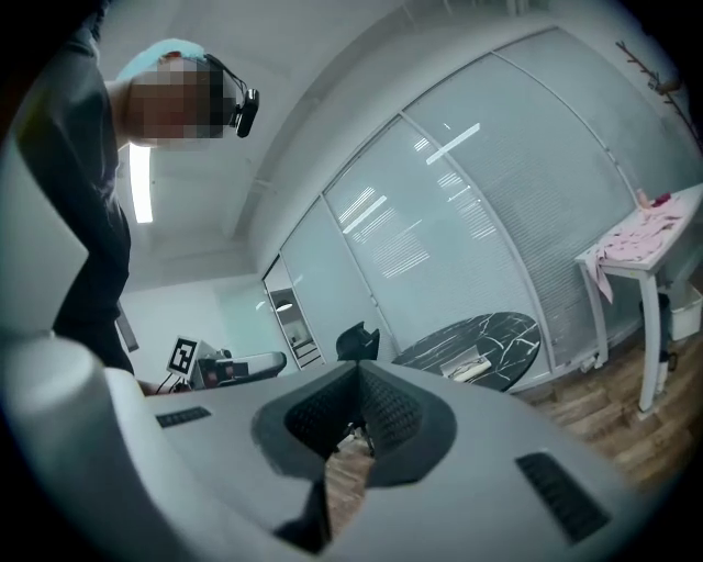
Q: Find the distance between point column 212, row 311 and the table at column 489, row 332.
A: 3.11 meters
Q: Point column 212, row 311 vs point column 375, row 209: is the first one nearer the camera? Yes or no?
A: No
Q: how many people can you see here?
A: there's just one person in view.
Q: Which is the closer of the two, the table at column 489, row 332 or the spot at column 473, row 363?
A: The spot at column 473, row 363
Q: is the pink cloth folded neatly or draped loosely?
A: draped loosely over the edge
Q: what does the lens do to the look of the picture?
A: fisheye warping with dark corners
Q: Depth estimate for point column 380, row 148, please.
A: 1.22 meters
